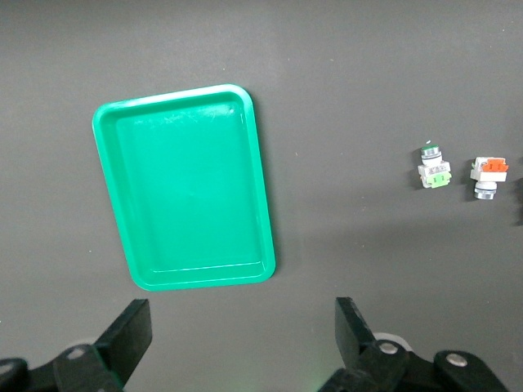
need width of the green tray
Report lengths in m.

Approx. 0.261 m.

What's the camera depth reading for the green tray? Report lengths in m.

Approx. 0.538 m.

